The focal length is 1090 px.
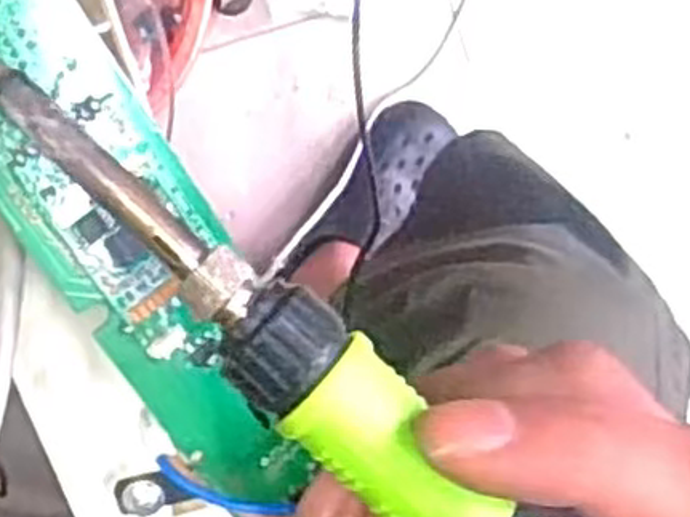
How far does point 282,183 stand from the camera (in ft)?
3.47

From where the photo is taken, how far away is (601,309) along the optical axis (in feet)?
1.66

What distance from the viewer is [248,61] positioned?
103.7cm

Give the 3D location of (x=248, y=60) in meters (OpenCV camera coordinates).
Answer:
(-0.094, -0.193, 1.036)

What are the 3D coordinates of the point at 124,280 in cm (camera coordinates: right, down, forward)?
(-4.4, 0.4, 21.6)

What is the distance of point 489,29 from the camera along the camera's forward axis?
1.09m

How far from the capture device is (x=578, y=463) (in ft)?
0.59

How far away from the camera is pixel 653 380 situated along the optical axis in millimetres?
502

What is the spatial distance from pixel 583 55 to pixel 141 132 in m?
0.97

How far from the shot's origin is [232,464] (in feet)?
0.78

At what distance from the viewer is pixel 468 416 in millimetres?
182

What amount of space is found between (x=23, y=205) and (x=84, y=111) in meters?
0.02

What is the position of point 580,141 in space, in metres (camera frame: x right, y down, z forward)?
(0.240, -0.122, 1.127)

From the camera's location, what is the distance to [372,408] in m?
0.18

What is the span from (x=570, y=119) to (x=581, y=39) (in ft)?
0.28

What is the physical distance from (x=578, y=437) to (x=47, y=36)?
118 millimetres

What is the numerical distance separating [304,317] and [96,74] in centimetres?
6.3
